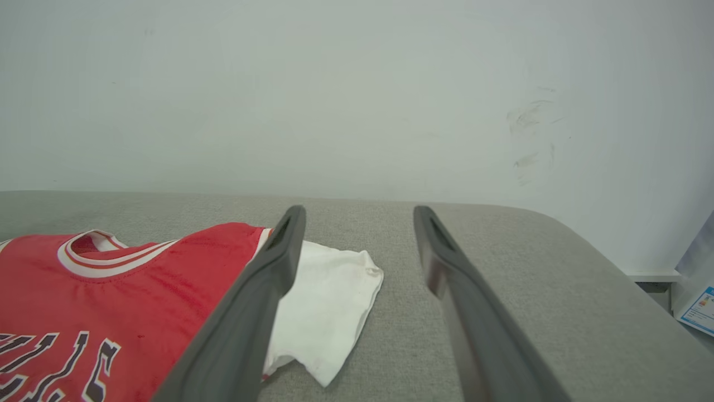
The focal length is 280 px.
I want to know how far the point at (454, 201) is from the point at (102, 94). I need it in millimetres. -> It's about 790 millimetres.
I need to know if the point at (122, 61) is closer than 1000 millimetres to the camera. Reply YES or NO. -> YES
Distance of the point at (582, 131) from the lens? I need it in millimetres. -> That's 546 millimetres.
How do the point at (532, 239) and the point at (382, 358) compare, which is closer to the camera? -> Pretty sure it's the point at (382, 358).
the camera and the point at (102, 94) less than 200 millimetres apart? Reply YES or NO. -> NO
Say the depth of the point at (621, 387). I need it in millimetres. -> Roughly 186 millimetres from the viewpoint.
